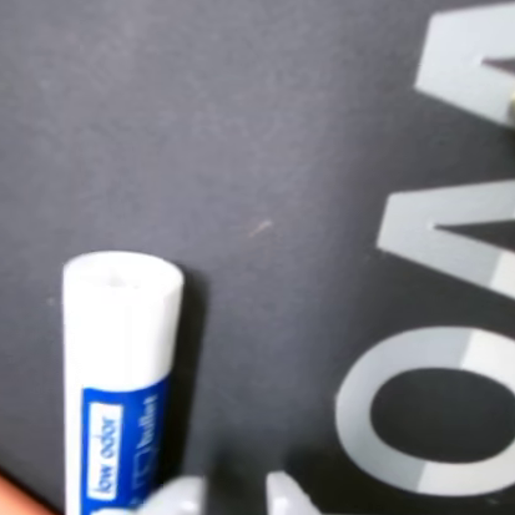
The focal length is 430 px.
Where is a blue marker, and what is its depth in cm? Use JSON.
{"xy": [122, 297], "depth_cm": 6.8}
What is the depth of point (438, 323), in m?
0.07
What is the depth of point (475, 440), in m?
0.08
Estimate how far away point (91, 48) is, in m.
0.07
